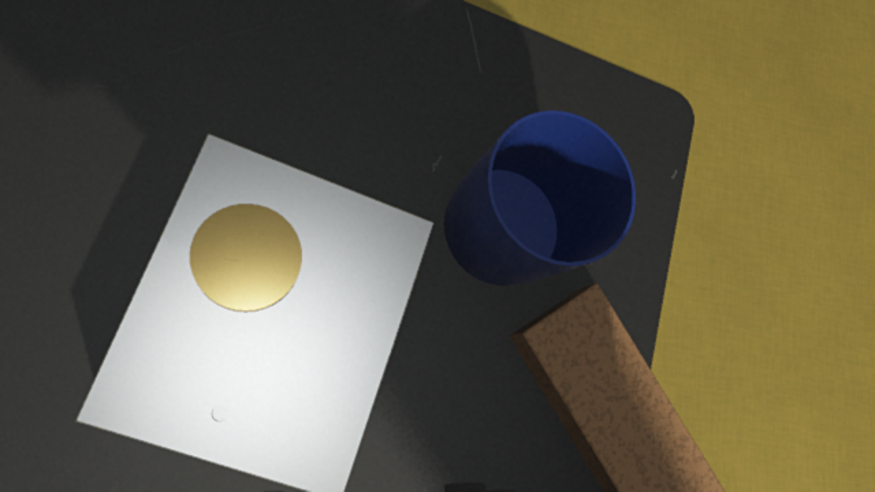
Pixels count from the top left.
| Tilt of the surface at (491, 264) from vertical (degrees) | 2 deg |
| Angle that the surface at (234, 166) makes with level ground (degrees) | 0 deg |
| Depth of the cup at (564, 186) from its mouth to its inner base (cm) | 6 cm |
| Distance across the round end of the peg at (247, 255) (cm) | 4 cm |
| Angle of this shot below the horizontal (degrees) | 71 deg |
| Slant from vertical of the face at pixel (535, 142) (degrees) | 1 deg |
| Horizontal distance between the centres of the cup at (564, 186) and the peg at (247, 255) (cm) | 11 cm |
